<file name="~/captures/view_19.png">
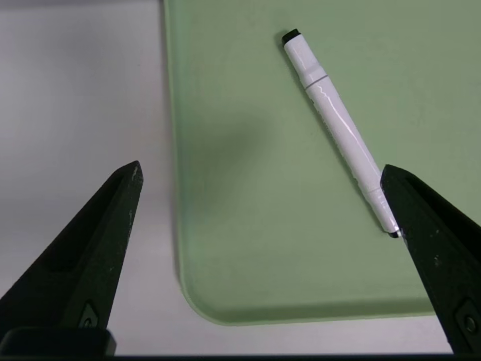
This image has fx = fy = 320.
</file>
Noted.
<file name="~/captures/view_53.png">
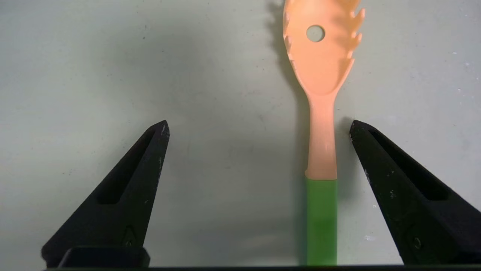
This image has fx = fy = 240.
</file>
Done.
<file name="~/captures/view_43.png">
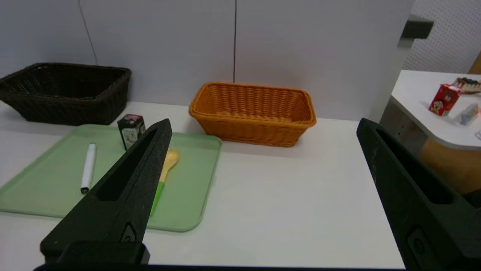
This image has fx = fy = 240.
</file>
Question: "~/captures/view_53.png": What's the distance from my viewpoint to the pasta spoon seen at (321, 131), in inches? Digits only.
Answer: 4.9

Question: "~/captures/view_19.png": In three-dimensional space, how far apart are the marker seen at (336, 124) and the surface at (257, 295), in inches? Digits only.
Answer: 5.0

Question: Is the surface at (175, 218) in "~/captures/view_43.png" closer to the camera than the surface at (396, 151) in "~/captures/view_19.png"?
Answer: No.

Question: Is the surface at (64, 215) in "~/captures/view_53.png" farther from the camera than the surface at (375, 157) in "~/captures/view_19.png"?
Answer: No.

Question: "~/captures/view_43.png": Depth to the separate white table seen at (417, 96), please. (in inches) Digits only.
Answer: 34.5

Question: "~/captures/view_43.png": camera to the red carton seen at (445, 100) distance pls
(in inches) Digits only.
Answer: 29.8

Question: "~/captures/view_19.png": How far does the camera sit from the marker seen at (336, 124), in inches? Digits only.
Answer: 8.3

